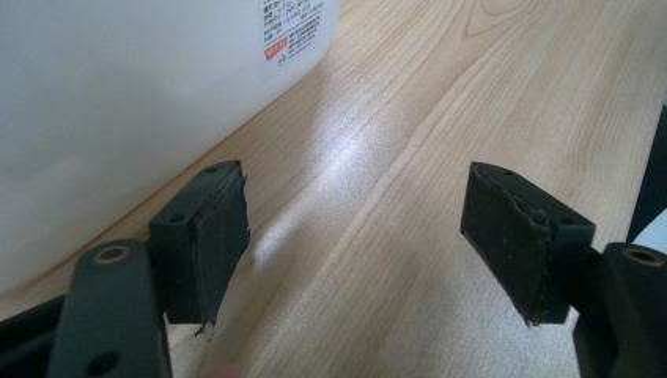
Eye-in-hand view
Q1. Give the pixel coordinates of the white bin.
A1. (118,95)

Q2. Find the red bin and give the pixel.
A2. There isn't a red bin in this view.

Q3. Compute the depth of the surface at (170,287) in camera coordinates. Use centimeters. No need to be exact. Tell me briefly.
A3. I'd estimate 7 cm.

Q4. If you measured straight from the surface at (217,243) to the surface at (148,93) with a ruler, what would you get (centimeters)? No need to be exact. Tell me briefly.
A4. Roughly 4 cm in a straight line.

